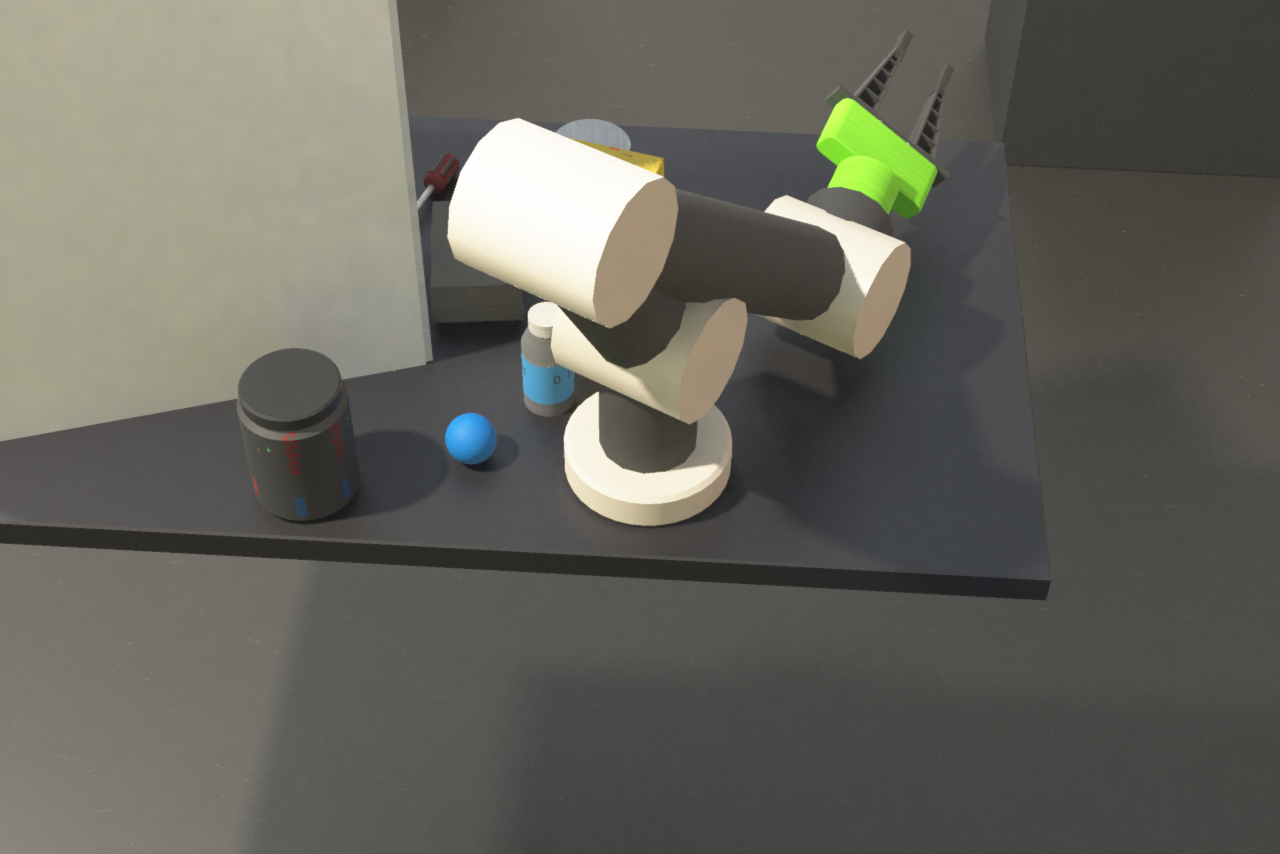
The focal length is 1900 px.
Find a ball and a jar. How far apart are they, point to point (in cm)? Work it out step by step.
Ball: at (470, 438), depth ≈ 156.4 cm
Jar: at (298, 434), depth ≈ 147.3 cm
Gap across the image ≈ 12.6 cm
Depth gap = 156.4 - 147.3 = 9.1 cm
Total distance = √(gap across the image² + depth gap²) = √(12.6² + 9.1²) = 15.5 cm
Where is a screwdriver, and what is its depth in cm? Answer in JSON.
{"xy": [439, 176], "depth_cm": 182.0}
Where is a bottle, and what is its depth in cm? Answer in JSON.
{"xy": [540, 367], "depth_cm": 158.9}
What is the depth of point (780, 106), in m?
3.330
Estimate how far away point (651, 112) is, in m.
3.316
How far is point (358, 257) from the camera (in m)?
1.566
